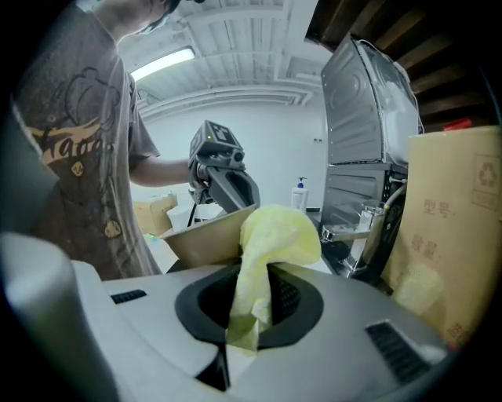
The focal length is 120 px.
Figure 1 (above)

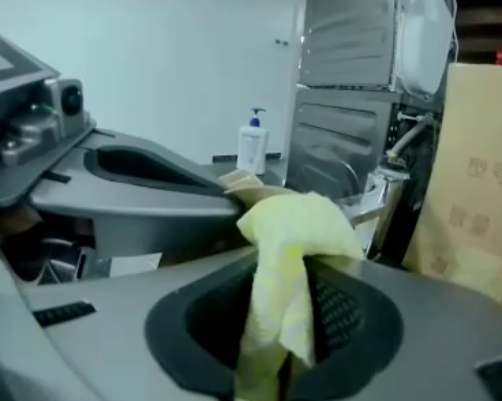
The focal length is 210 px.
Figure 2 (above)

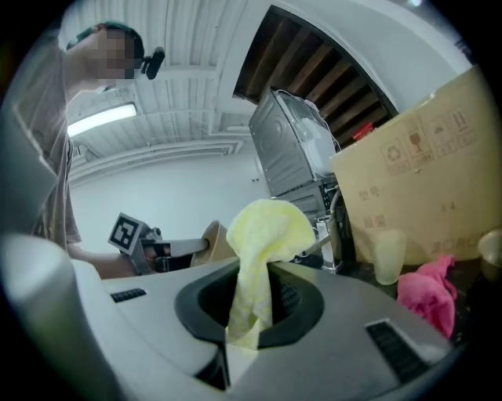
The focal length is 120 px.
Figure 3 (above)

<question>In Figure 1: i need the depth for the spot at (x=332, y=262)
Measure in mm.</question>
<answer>258mm</answer>
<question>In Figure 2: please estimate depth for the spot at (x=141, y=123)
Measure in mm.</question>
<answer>1868mm</answer>
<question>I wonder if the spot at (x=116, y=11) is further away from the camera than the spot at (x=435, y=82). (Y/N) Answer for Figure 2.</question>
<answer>Y</answer>
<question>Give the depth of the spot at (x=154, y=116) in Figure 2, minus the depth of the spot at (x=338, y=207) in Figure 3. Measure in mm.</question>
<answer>1298mm</answer>
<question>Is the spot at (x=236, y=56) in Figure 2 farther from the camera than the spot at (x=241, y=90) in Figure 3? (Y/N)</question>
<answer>Y</answer>
